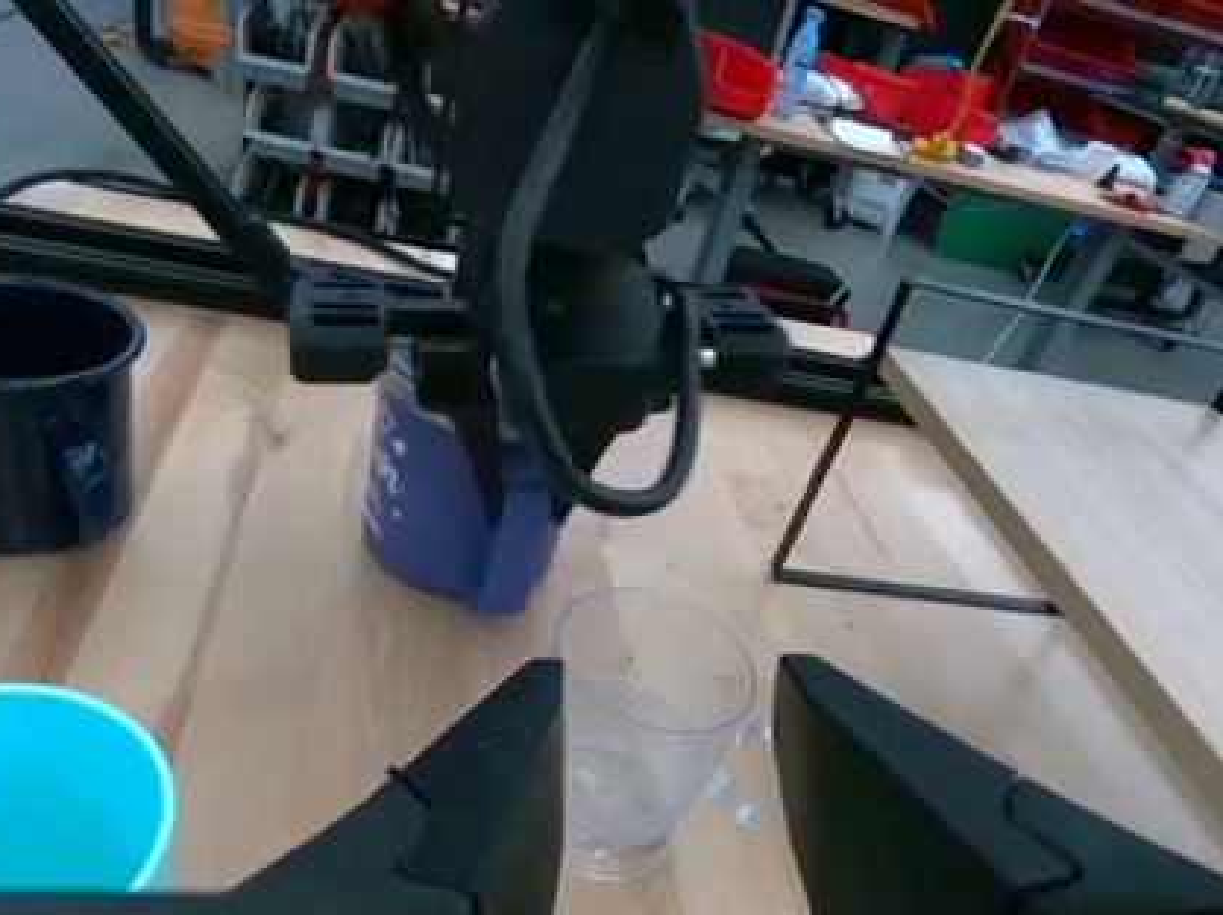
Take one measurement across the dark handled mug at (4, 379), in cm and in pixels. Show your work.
Real size ≈ 12.3 cm
Endpoints: (4, 277), (4, 552)
Apparent size = 552 - 277 = 275 px
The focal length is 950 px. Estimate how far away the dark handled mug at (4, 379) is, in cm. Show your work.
Distance from the camera = focal length * real size / apparent size = 950 * 12.3 / 275 = 42.5 cm
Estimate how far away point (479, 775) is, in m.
0.073
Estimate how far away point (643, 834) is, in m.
0.346
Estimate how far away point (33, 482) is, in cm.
38.6
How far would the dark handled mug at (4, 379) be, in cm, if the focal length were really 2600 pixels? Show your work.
Distance from the camera = focal length * real size / apparent size = 2600 * 12.3 / 275 = 116.3 cm
